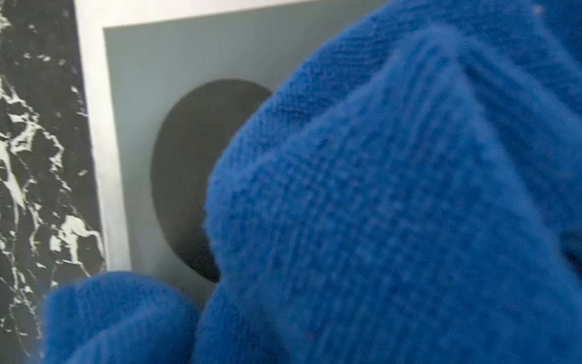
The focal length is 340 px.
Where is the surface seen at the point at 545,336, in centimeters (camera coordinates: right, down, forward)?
(4.6, 2.6, 6.2)

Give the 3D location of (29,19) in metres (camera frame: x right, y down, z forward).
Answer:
(-0.109, -0.063, 0.144)

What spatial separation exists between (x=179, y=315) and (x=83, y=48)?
0.111 meters

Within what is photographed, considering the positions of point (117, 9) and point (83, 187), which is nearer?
point (117, 9)

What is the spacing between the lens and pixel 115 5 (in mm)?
125

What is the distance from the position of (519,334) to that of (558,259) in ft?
0.048

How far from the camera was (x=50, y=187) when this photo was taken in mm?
159

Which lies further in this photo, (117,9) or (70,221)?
(70,221)

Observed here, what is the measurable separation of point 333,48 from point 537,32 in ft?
0.125

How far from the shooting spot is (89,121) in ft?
0.469

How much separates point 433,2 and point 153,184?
0.112 m

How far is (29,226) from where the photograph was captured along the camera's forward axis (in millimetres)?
167

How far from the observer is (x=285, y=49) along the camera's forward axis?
0.325ft

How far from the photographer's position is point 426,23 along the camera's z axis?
0.068 metres

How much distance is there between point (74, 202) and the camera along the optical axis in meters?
0.156

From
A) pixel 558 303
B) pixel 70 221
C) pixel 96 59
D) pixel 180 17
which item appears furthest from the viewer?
pixel 70 221

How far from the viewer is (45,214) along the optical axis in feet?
0.535

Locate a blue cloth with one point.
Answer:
[424, 249]
